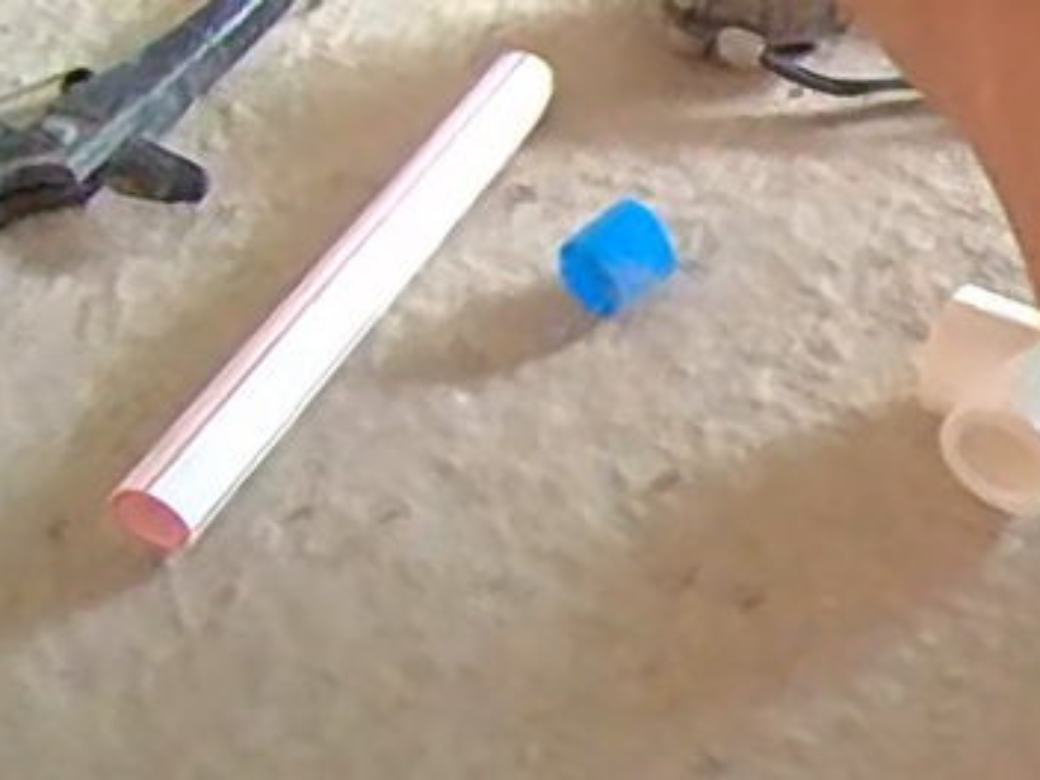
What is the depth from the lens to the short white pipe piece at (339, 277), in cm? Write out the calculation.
Opposite edges: (550, 67), (135, 539)
Actual size parallel to the image plane: about 15.9 cm
Apparent size = sqrt((550 - 135)^2 + (539 - 67)^2) = 628 px
Focal length: about 1700 px
Distance = focal length * actual size / apparent size = 1700 * 15.9 / 628 = 43.0 cm
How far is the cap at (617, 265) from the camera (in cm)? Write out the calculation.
Opposite edges: (572, 296), (665, 222)
Actual size parallel to the image plane: about 3.0 cm
Apparent size = sqrt((665 - 572)^2 + (296 - 222)^2) = 119 px
Distance = focal length * actual size / apparent size = 1700 * 3.0 / 119 = 42.9 cm
